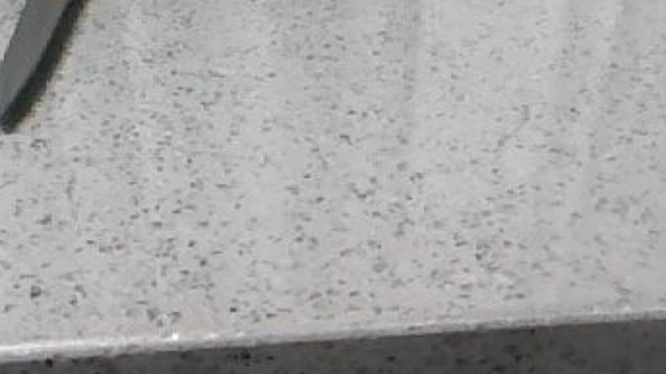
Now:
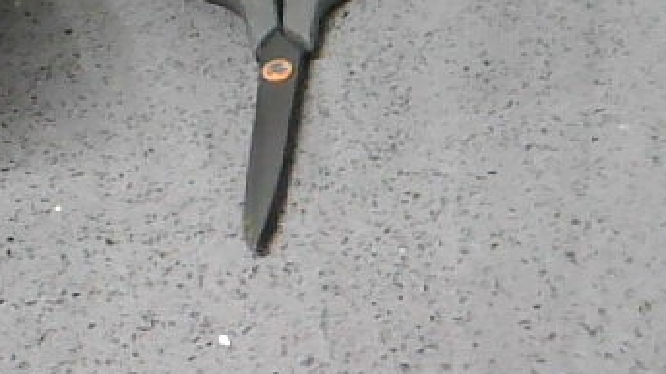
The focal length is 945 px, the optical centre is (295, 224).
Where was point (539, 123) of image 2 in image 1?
[322, 40]
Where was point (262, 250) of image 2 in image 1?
[8, 129]
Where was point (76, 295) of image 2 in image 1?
out of view
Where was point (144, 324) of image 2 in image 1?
out of view
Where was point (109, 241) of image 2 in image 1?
out of view
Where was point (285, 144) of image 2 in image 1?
[50, 41]
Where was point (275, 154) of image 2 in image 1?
[37, 47]
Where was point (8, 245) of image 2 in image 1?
out of view
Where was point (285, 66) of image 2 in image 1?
out of view
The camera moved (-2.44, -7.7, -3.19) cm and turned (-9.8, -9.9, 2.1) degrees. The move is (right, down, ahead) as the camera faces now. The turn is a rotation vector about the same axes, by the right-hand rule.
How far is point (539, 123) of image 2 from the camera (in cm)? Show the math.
In image 1: (322, 40)
Lens distortion: small
With the camera's turn undone = (322, 40) rotated by (9.8, 9.9, -2.1) degrees = (483, -145)
Shift in y = -145 − 123 = -268 px
Pixels from centre = -145 − 224 = -369 px
Depth = (focal length × move down − pixels from centre × move ahead) ÷ shift = (945 × (-7.7) − (-369) × (-3.19)) ÷ (-268) = (-7276.5 − 1177.11) ÷ (-268) = -8453.61 ÷ (-268) = 31.5 cm
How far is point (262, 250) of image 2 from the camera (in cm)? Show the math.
In image 1: (8, 129)
Lens distortion: small
With the camera's turn undone = (8, 129) rotated by (9.8, 9.9, -2.1) degrees = (167, -25)
Shift in y = -25 − 250 = -275 px
Pixels from centre = -25 − 224 = -249 px
Depth = (focal length × move down − pixels from centre × move ahead) ÷ shift = (945 × (-7.7) − (-249) × (-3.19)) ÷ (-275) = (-7276.5 − 794.31) ÷ (-275) = -8070.81 ÷ (-275) = 29.3 cm
